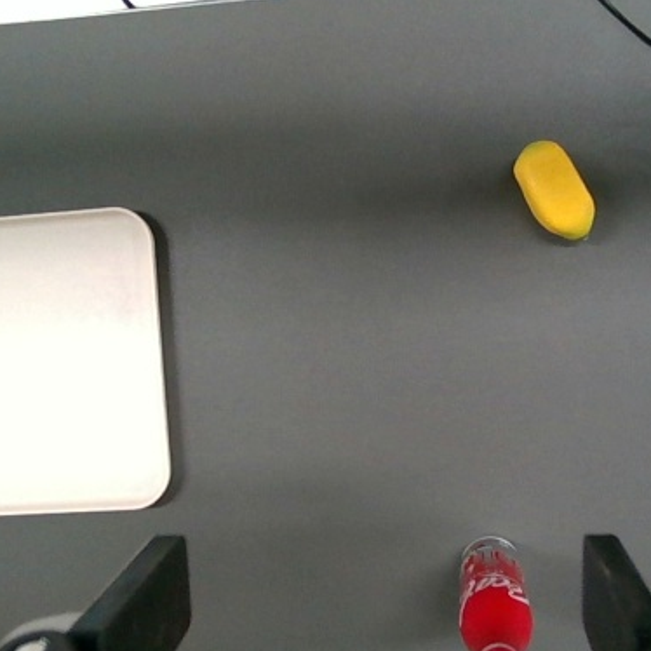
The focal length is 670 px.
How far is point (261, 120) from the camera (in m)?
0.588
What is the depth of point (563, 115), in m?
0.573
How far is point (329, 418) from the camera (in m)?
0.587
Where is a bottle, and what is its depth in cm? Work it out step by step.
Position in the image: (495, 613)
Edge pixels: (460, 619), (531, 619)
Size in pixels = 531 − 460 = 71 px
Real size ≈ 4.9 cm
Distance = focal length × real size / size in pixels = 670 × 4.9 / 71 = 46.2 cm
